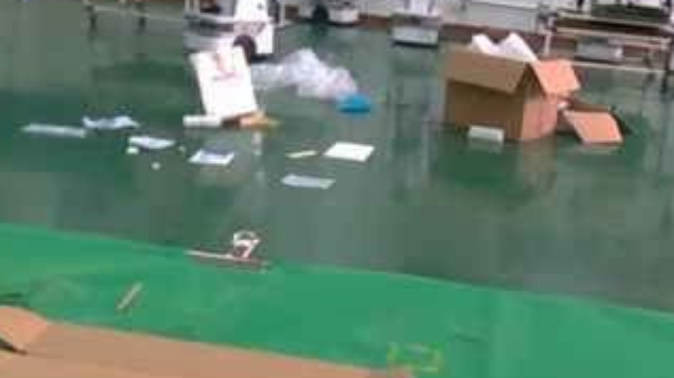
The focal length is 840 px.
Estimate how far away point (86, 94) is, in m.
4.102
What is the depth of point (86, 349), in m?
0.582
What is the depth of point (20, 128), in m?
3.515
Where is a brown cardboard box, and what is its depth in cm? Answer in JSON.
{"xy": [504, 94], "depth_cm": 408.4}
